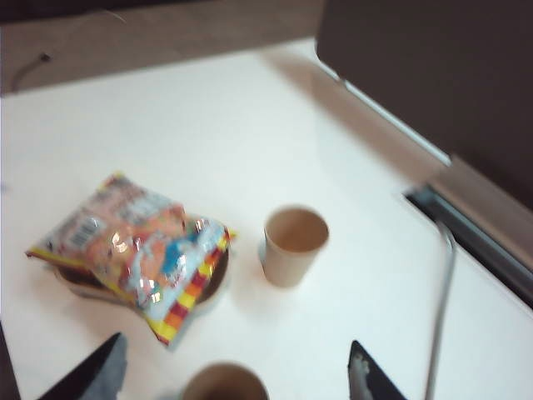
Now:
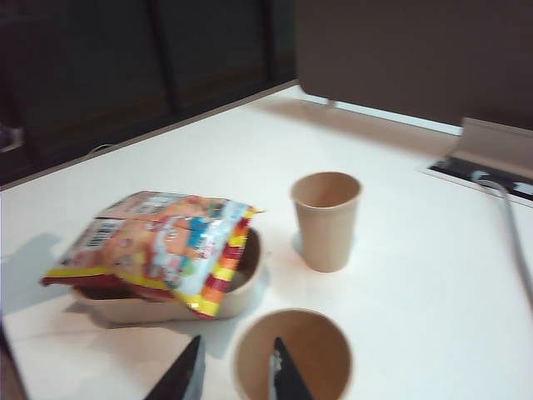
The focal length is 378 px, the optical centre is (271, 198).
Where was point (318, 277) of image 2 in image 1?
[270, 293]
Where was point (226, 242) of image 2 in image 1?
[196, 271]
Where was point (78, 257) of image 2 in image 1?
[62, 249]
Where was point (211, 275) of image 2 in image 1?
[177, 302]
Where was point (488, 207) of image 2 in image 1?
[437, 256]
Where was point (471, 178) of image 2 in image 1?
[435, 219]
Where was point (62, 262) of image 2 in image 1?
[47, 246]
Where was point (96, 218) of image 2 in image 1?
[81, 209]
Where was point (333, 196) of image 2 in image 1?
[303, 229]
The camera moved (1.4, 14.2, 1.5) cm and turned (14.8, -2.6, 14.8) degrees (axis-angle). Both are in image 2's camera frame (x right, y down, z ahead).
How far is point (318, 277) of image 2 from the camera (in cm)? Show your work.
In image 1: (270, 293)
Lens distortion: small
Corrected for the turn = (270, 293) rotated by (-14.8, 2.6, -14.8) degrees = (328, 400)
Shift in y = 400 − 277 = 123 px
Pixels from centre = 400 − 198 = 202 px
Depth = (focal length × move down − pixels from centre × move ahead) ÷ shift = (378 × 14.2 − 202 × 1.5) ÷ 123 = (5367.6 − 303) ÷ 123 = 5064.6 ÷ 123 = 41.2 cm
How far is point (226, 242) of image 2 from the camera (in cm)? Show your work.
In image 1: (196, 271)
Lens distortion: small
Corrected for the turn = (196, 271) rotated by (-14.8, 2.6, -14.8) degrees = (244, 395)
Shift in y = 395 − 242 = 153 px
Pixels from centre = 395 − 198 = 197 px
Depth = (focal length × move down − pixels from centre × move ahead) ÷ shift = (378 × 14.2 − 197 × 1.5) ÷ 153 = (5367.6 − 295.5) ÷ 153 = 5072.1 ÷ 153 = 33.2 cm
